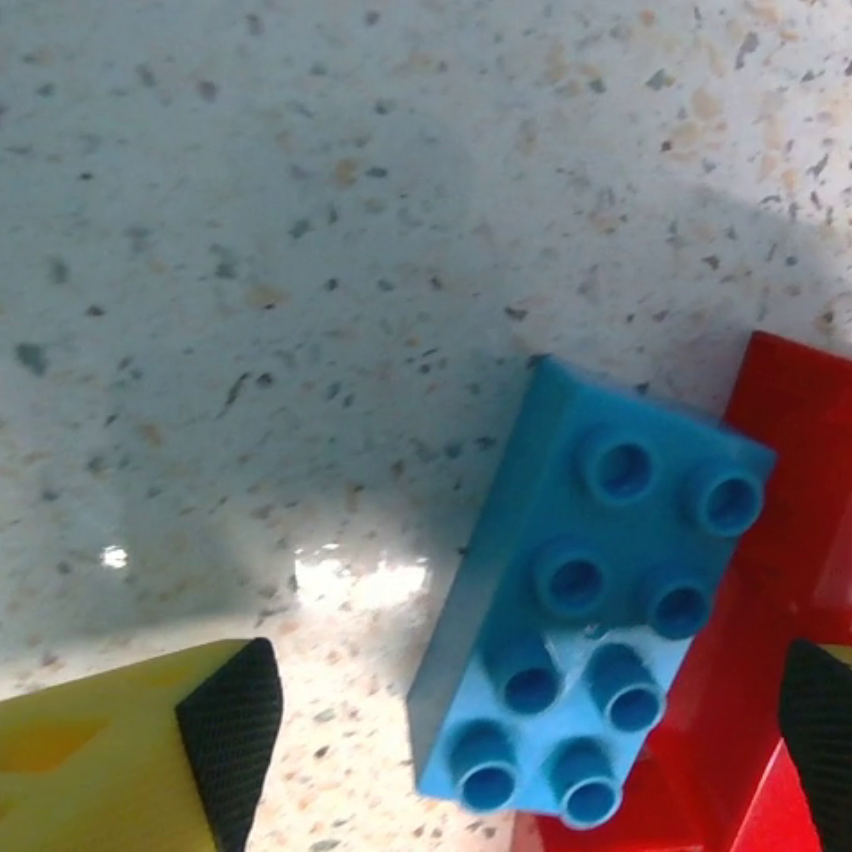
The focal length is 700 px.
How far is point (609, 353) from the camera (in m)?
0.106
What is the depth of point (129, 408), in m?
0.093
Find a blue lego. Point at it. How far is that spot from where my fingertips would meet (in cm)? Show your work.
Where the fingertips would meet: pixel (532, 677), depth ≈ 9.3 cm
Blue lego: pixel (620, 503), depth ≈ 8.8 cm
Ahead = object depth - fingertip depth = 8.8 - 9.3 = -0.5 cm
Right of the fingertips ≈ 1.1 cm
Down from the fingertips ≈ -2.4 cm
Distance = √(ahead² + right² + down²) = √((-0.5)² + 1.1² + (-2.4)²) = 2.7 cm
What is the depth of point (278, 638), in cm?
10.7
